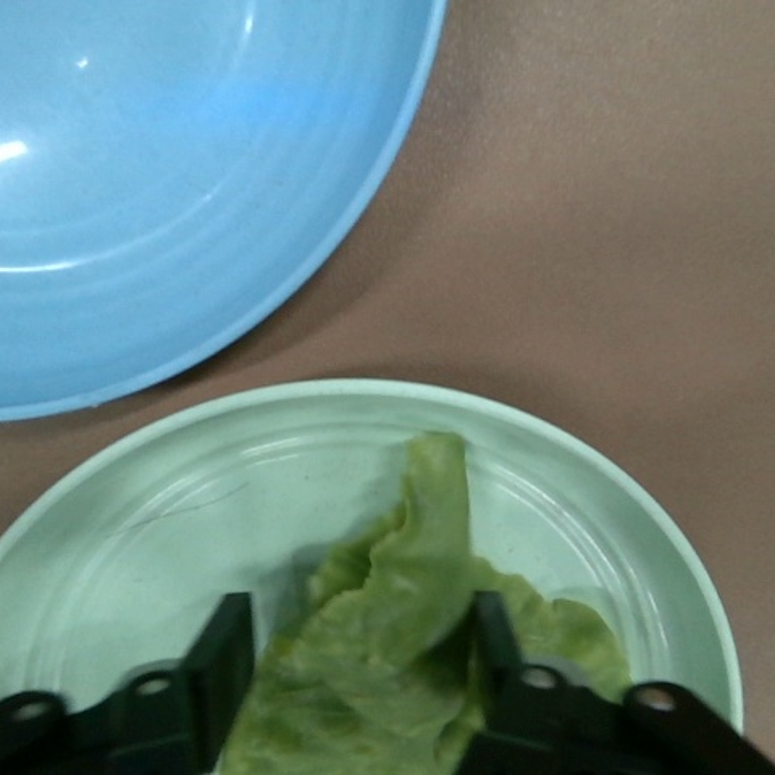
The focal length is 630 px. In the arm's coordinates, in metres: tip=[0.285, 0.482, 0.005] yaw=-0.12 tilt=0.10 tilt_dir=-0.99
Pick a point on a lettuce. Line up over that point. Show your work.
Lettuce: pixel (401, 630)
Where the gripper would land: (363, 617)
Error right in the image ≈ 0.009 m
Error up in the image ≈ 0.006 m (measured parallel to the ground, though from here the point appears below the landing spot)
Image right, in the arm's axes = (cos(yaw), sin(yaw)) = (cos(-0.12), sin(-0.12)) = (0.993, -0.120)
Image up, in the arm's axes = (-sin(yaw), cos(yaw)) = (0.120, 0.993)
Move = error right · image right + error up · image up = 0.009 · (0.993, -0.120) + 0.006 · (0.120, 0.993) = (0.010, 0.005) m
Goal = tip + move = (0.285, 0.482) + (0.010, 0.005) = (0.295, 0.487) m
Distance to move = √(0.010² + 0.005²) = 0.011 m
Lined up before the move (within 0.02 m)? 0.011 < 0.02, so yes
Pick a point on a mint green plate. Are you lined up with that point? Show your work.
Mint green plate: pixel (142, 549)
Where the gripper would land: (363, 617)
Error right in the image ≈ -0.057 m
Error up in the image ≈ 0.019 m
Image right, in the arm's axes = (cos(yaw), sin(yaw)) = (cos(-0.12), sin(-0.12)) = (0.993, -0.120)
Image up, in the arm's axes = (-sin(yaw), cos(yaw)) = (0.120, 0.993)
Move = error right · image right + error up · image up = -0.057 · (0.993, -0.120) + 0.019 · (0.120, 0.993) = (-0.054, 0.026) m
Goal = tip + move = (0.285, 0.482) + (-0.054, 0.026) = (0.231, 0.508) m
Distance to move = √((-0.054)² + 0.026²) = 0.060 m
Lined up (within 0.02 m)? 0.060 ≥ 0.02, so no
